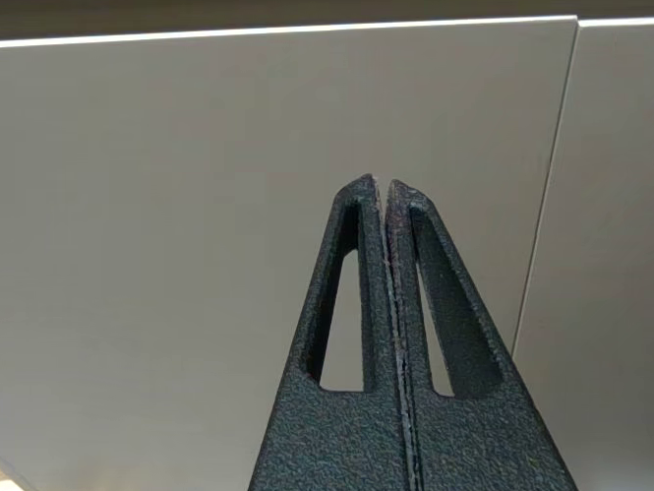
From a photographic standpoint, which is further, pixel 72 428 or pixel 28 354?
pixel 72 428

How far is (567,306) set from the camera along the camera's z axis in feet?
1.38

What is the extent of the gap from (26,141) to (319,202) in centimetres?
16.6

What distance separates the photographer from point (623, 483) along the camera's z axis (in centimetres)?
62.2

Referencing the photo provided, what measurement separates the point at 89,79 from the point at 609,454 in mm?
529

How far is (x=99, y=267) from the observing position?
431 millimetres

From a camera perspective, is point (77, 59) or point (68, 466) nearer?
point (77, 59)

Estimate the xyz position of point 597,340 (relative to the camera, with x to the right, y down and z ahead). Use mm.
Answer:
(189, 66, 446)

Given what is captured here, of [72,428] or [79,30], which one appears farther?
[72,428]

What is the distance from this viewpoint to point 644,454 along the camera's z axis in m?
0.57

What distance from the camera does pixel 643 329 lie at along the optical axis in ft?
1.41

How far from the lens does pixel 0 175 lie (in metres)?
0.37

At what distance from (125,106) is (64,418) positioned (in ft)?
1.33

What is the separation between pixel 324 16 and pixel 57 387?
43.9 cm

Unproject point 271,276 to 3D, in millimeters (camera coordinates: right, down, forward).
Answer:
(-36, 20, 423)

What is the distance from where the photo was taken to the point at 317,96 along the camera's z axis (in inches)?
12.27

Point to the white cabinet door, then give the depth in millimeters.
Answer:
(143,251), 414 millimeters

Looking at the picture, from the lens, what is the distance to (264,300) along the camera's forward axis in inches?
17.45
